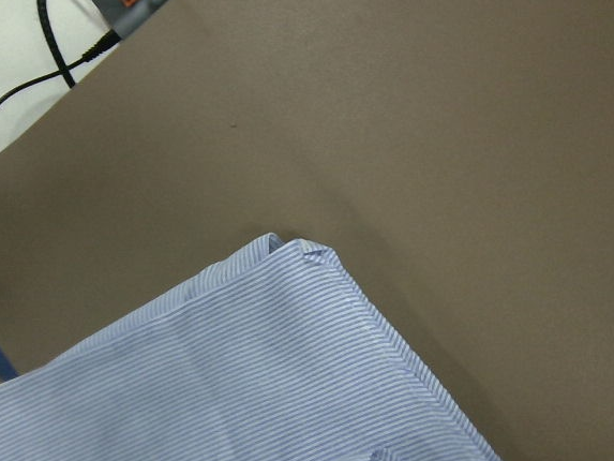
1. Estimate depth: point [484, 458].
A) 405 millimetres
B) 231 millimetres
B
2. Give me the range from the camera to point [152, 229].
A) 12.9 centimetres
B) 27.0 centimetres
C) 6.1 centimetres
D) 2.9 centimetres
B
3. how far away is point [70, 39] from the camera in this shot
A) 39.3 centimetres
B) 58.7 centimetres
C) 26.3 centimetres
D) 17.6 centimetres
A
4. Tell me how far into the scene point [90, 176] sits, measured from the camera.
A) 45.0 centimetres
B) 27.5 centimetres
B
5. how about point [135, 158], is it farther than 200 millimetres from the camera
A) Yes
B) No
A
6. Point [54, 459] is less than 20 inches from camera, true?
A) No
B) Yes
B
